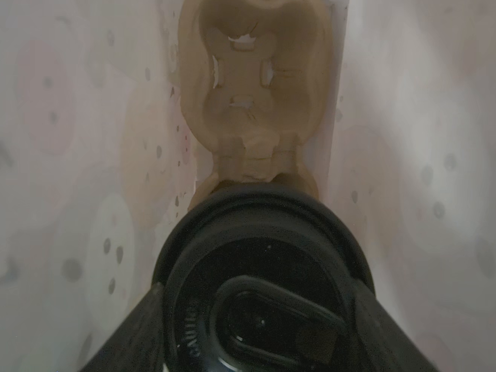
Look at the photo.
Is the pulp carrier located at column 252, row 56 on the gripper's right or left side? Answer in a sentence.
The side of the gripper that the pulp carrier located at column 252, row 56 is on is the right.
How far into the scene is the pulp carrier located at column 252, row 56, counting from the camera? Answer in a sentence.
Measured from the camera, the pulp carrier located at column 252, row 56 is 209 millimetres away.
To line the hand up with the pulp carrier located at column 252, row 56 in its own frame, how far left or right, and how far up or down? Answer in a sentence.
The sideways and vertical offset from the gripper's axis to the pulp carrier located at column 252, row 56 is 11 millimetres right and 59 millimetres up.
